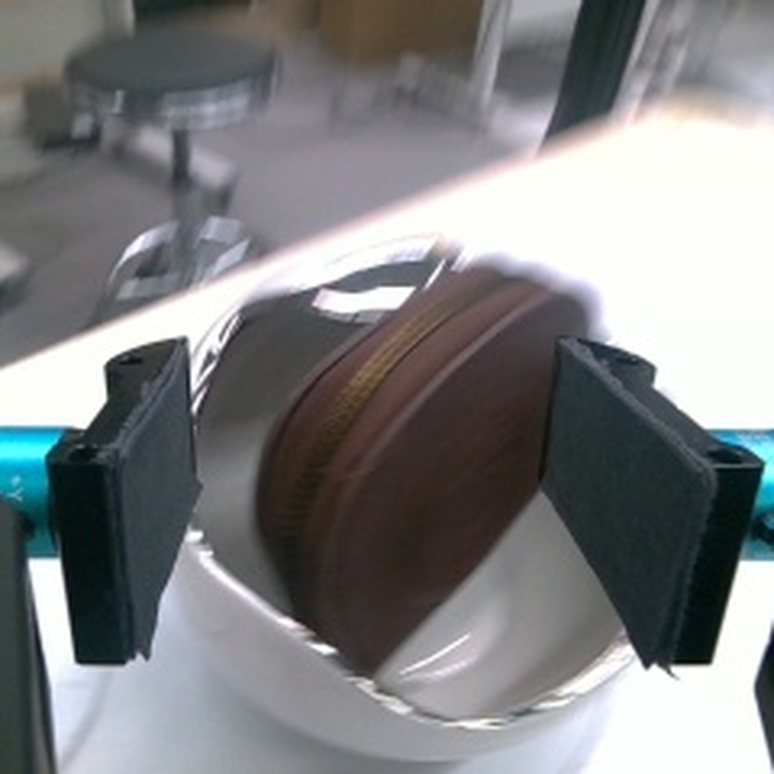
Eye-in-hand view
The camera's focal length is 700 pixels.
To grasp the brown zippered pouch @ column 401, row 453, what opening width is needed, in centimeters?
5.8
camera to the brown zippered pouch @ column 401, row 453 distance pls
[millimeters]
143
